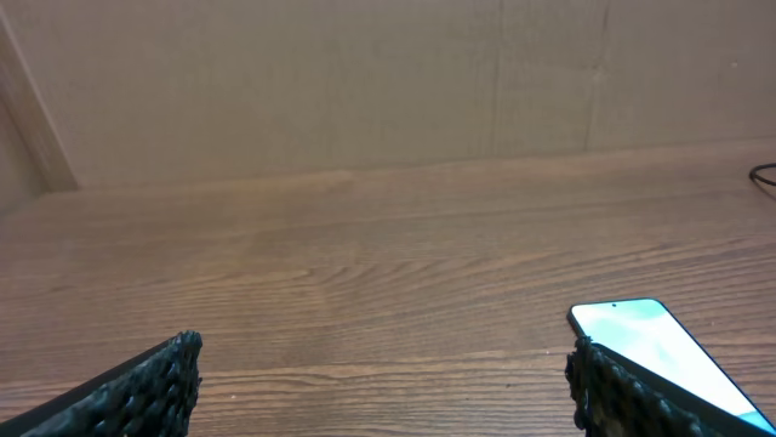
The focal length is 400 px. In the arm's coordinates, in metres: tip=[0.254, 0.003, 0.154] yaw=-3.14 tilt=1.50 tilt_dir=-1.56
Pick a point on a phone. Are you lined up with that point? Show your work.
Phone: pixel (632, 325)
Where the gripper would land if lowered straight down: below the image
Error right in the image: about 0.176 m
Error up in the image: about 0.153 m
Image right, in the arm's axes = (cos(yaw), sin(yaw)) = (cos(-3.14), sin(-3.14)) = (-1.000, -0.002)
Image up, in the arm's axes = (-sin(yaw), cos(yaw)) = (0.002, -1.000)
Move = error right * image right + error up * image up = 0.176 * (-1.000, -0.002) + 0.153 * (0.002, -1.000) = (-0.176, -0.153) m
New position = tip + move = (0.254, 0.003) + (-0.176, -0.153) = (0.078, -0.150) m
Length of the move = sqrt((-0.176)^2 + (-0.153)^2) = 0.233 m
Lined up (within 0.02 m)? 0.233 >= 0.02, so no
